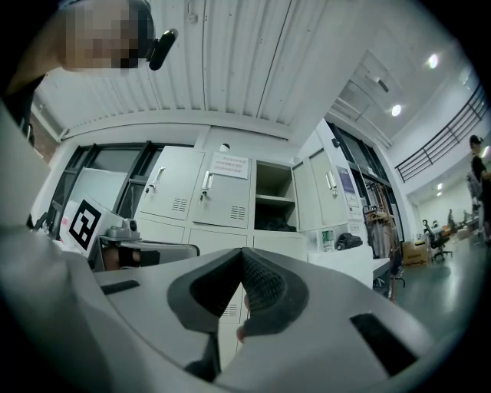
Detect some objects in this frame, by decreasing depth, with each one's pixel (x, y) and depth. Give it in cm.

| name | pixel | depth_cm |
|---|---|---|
| white paper sign | [223, 164] | 64.7 |
| white metal cabinet | [173, 179] | 57.0 |
| white metal cabinet | [223, 200] | 56.6 |
| white metal cabinet | [308, 208] | 55.6 |
| white metal cabinet | [295, 248] | 52.9 |
| white metal cabinet | [149, 230] | 44.6 |
| white metal cabinet | [332, 206] | 44.4 |

